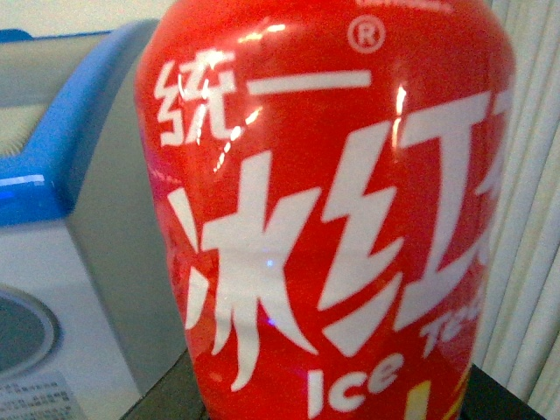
| the pale ribbed curtain near 529,220 z-depth | 41.7 cm |
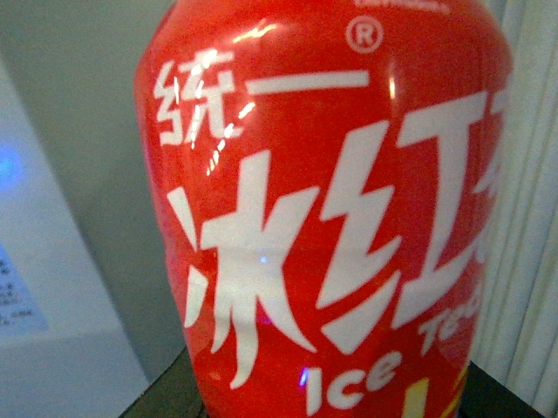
| the pale ribbed curtain near 527,219 z-depth | 42.7 cm |
